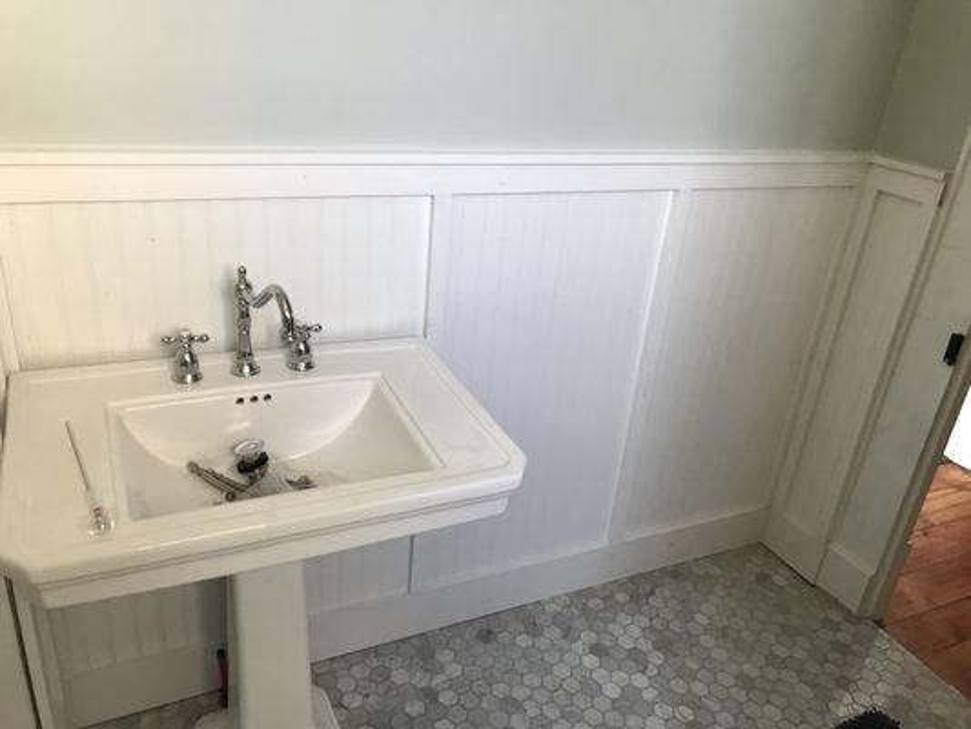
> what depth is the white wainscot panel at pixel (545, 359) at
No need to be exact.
245 centimetres.
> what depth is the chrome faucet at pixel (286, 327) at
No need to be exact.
204 centimetres.
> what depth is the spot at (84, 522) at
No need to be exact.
168 centimetres.
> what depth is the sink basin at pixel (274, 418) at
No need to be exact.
205 centimetres.
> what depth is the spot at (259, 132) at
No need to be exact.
202 centimetres.
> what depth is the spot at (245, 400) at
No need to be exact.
203 centimetres.
